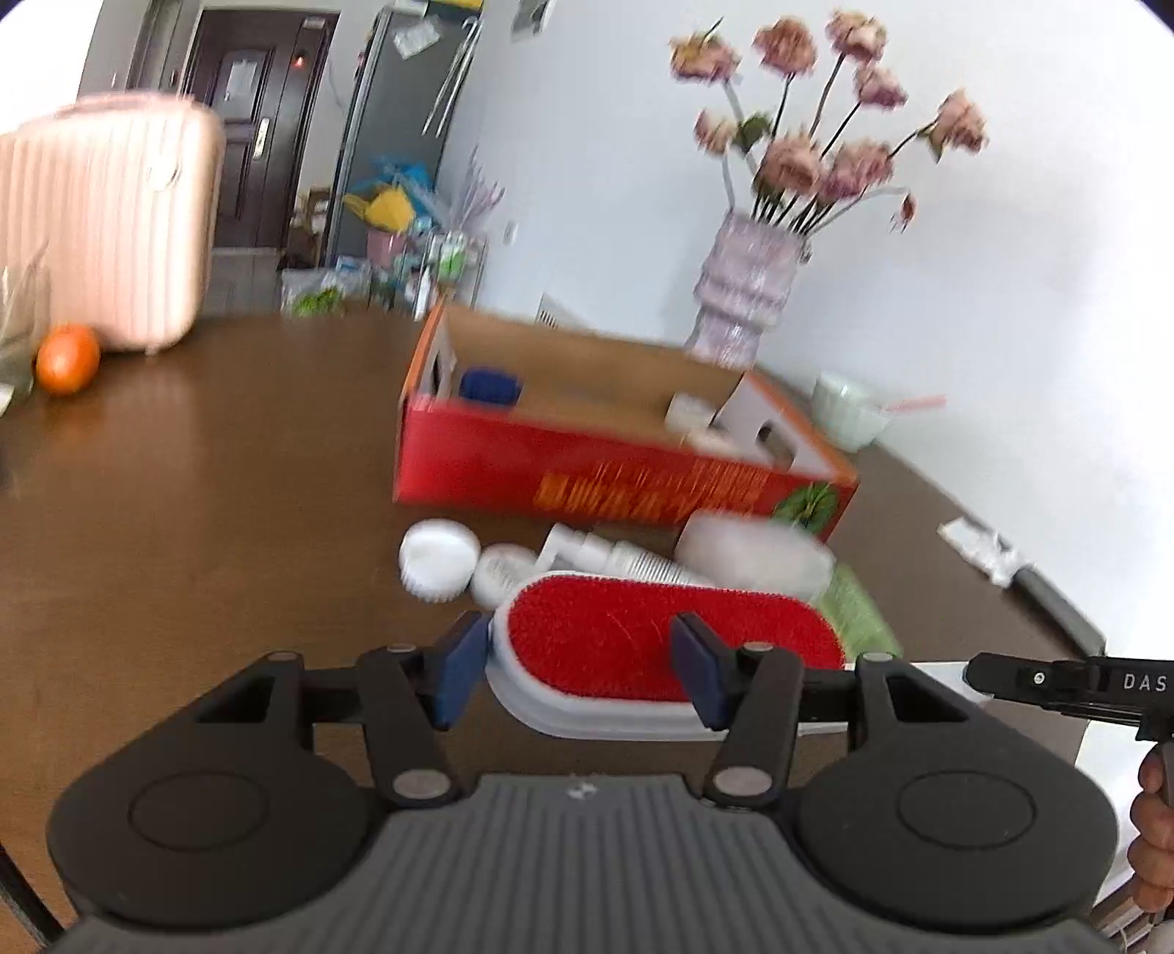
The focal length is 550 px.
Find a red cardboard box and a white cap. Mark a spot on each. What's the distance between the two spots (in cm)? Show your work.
Red cardboard box: pixel (585, 448), depth ~ 32.6 cm
White cap: pixel (438, 551), depth ~ 27.9 cm
Gap across the image ~ 9.5 cm
Depth gap = 32.6 - 27.9 = 4.7 cm
Total distance = sqrt(gap across the image**2 + depth gap**2) = sqrt(9.5**2 + 4.7**2) = 10.6 cm
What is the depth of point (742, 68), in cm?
91.0
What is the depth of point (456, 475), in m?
0.323
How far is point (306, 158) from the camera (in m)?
3.424
